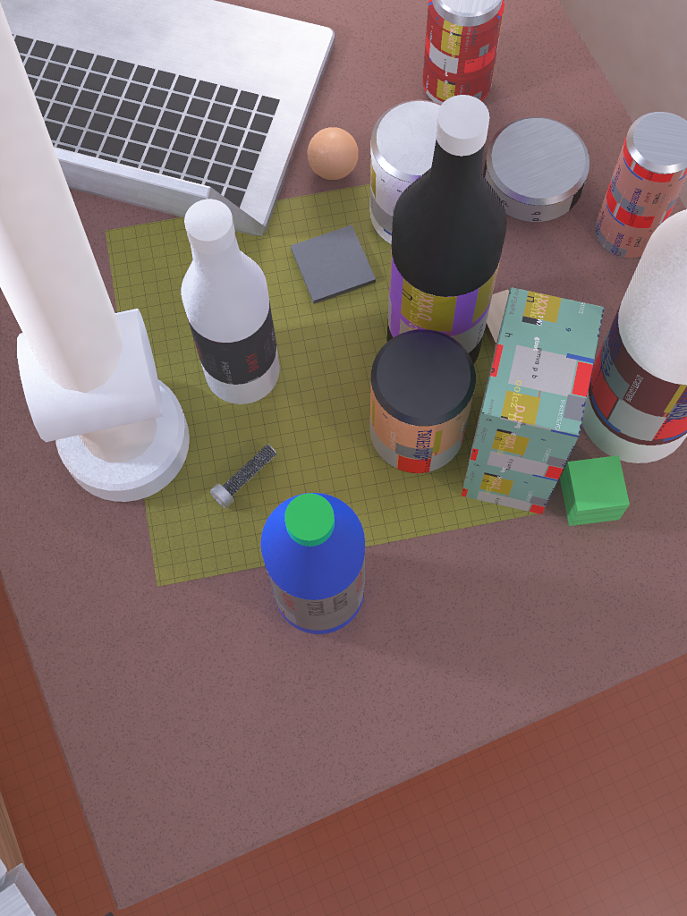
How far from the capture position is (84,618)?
91.3cm

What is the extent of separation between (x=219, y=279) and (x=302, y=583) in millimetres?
207

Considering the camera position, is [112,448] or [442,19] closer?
[112,448]

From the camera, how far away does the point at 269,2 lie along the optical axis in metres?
1.102

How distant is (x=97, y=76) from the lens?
1061mm

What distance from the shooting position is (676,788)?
1.475 metres

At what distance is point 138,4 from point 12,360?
0.350 meters

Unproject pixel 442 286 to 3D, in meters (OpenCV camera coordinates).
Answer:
(0.066, -0.115, 0.819)

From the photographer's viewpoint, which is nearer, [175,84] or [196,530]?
[196,530]

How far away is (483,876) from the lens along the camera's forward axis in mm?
1444

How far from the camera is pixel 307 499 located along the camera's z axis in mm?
744

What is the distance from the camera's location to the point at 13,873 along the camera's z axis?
19.13 inches

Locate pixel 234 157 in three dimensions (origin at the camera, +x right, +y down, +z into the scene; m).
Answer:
(-0.092, -0.254, 1.031)

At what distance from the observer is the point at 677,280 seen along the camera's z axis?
0.722m

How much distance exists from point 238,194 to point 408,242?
10.59 inches

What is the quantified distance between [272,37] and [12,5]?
0.236 meters

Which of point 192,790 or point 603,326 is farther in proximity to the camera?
point 603,326

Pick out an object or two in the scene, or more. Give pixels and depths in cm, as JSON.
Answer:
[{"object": "bolt", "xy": [241, 477], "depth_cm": 93.4}]
